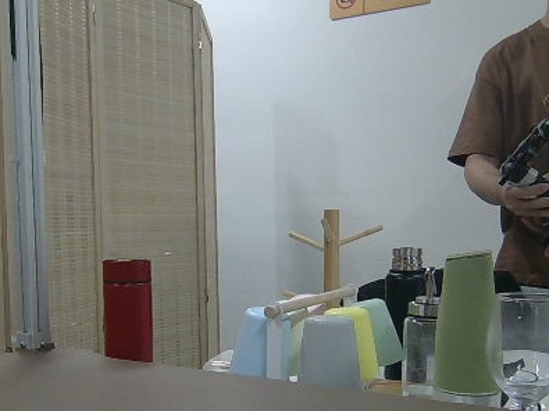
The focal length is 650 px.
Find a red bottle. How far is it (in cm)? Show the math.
Pixel: (127, 277)
Endpoints: (105, 311), (151, 310)
Span in the image = sqrt((151 - 105)**2 + (311 - 310)**2) = 46 px
True span ~ 5.8 cm
Distance = focal length * true span / span in the image = 650 * 5.8 / 46 = 82.0 cm
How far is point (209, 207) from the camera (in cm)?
205.3
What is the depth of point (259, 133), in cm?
279.4
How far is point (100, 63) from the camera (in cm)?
166.6
